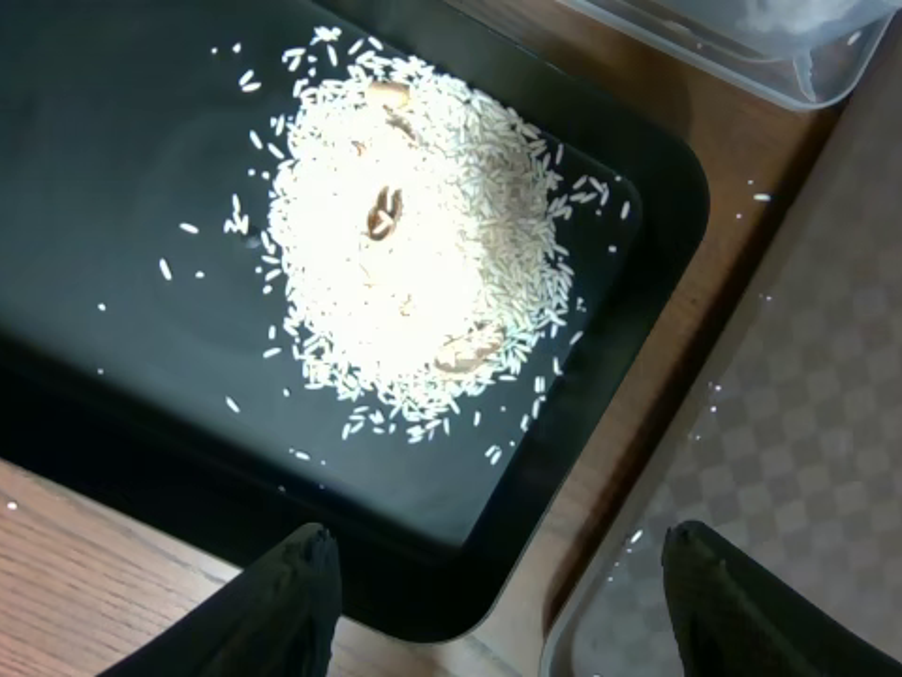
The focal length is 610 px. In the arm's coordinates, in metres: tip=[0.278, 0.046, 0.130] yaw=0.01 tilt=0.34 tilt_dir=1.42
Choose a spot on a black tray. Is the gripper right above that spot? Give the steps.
Black tray: at (85, 151)
Spot straight below the gripper: (474, 385)
Offset right in the image ≈ -0.137 m
Offset up in the image ≈ 0.084 m
Image right, in the arm's axes = (cos(yaw), sin(yaw)) = (cos(0.01), sin(0.01)) = (1.000, 0.010)
Image up, in the arm's axes = (-sin(yaw), cos(yaw)) = (-0.010, 1.000)
Move = offset right · image right + offset up · image up = -0.137 · (1.000, 0.010) + 0.084 · (-0.010, 1.000) = (-0.138, 0.083) m
Target = tip + move = (0.278, 0.046) + (-0.138, 0.083) = (0.140, 0.129) m
Distance to move = √((-0.138)² + 0.083²) = 0.161 m
Lined up (within 0.02 m)? 0.161 ≥ 0.02, so no
